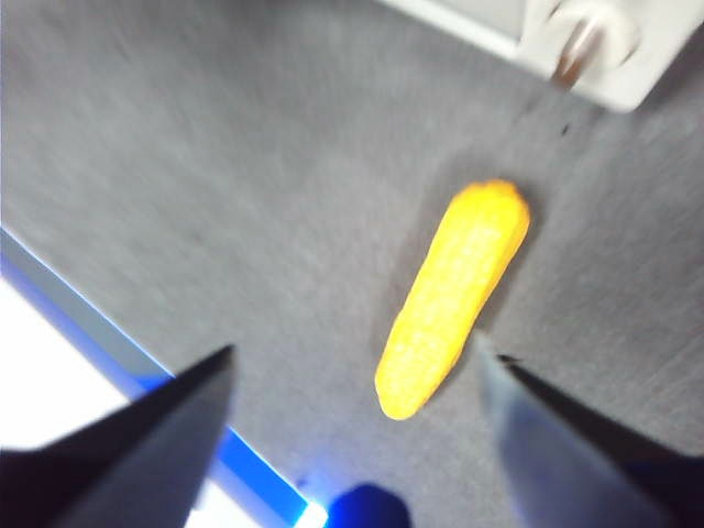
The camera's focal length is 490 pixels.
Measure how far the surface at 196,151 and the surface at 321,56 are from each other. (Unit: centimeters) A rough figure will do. Roughly 10 centimeters in a straight line.
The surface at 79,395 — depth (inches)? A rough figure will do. Depth: 13 inches.
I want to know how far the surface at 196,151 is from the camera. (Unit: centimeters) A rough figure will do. About 33 centimeters.
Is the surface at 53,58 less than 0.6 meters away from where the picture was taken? yes
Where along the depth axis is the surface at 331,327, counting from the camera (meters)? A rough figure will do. Depth: 0.30 meters.
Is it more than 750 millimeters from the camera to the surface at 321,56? no
